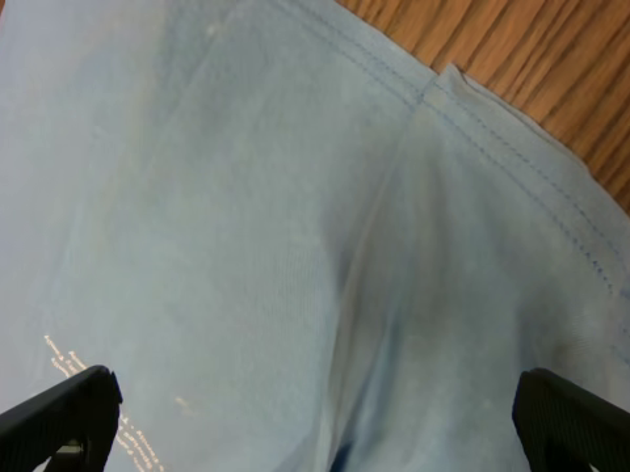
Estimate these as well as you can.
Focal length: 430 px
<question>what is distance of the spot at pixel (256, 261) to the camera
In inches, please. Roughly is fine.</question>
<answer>about 8 in</answer>
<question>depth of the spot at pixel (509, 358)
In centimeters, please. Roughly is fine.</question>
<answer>about 16 cm</answer>
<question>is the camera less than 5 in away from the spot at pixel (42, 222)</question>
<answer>no</answer>
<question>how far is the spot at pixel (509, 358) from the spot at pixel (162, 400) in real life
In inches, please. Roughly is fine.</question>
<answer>about 7 in</answer>
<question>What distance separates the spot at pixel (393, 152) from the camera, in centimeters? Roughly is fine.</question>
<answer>about 16 cm</answer>
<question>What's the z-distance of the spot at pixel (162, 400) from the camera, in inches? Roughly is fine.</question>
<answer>about 9 in</answer>
